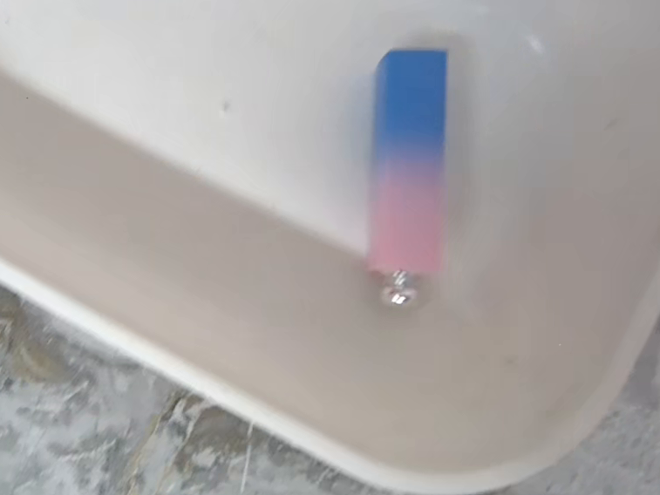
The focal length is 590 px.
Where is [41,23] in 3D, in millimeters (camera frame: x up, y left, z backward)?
(84, 113, -212)

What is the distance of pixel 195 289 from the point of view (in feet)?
0.713

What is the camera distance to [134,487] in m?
0.210

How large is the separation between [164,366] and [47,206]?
99 millimetres

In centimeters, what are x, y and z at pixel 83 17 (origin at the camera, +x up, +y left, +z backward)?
(8.5, 9.6, -21.4)

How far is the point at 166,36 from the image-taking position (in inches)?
8.63

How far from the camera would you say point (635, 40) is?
0.730ft

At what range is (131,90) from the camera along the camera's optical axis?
0.216 meters

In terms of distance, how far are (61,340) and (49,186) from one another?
57 millimetres

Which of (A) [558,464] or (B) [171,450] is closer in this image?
(B) [171,450]

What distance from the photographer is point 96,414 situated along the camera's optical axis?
0.209 m

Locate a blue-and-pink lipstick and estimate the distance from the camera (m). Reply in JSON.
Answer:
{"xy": [411, 162], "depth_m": 0.211}

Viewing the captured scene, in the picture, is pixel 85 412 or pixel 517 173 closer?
pixel 85 412

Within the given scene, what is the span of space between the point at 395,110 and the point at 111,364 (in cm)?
13.3

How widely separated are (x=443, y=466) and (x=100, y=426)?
4.83 inches

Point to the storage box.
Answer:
(160,301)

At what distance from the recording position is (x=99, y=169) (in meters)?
0.213

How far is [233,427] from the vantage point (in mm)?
218
